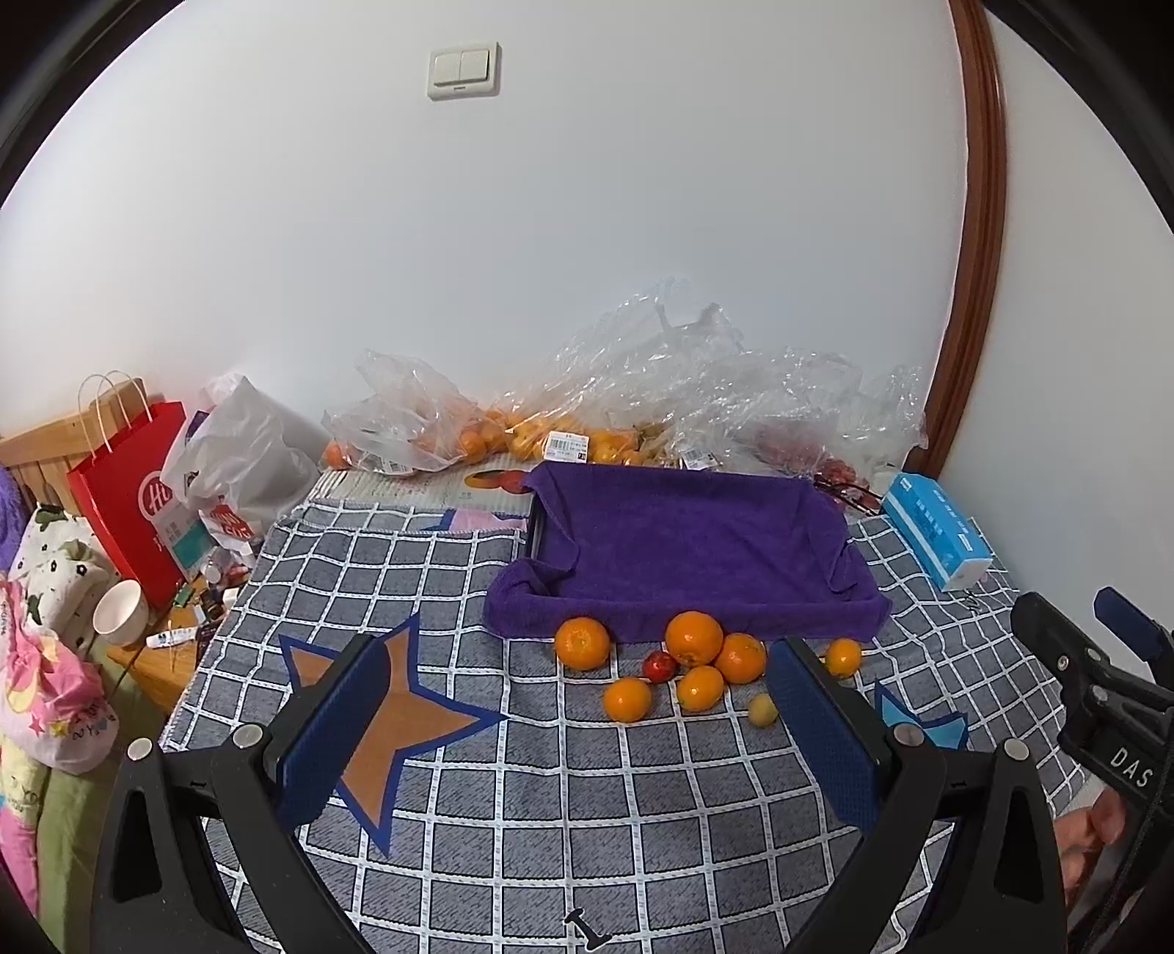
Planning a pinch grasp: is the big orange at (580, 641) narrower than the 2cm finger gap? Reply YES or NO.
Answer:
NO.
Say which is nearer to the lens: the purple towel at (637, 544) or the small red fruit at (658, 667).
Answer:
The small red fruit.
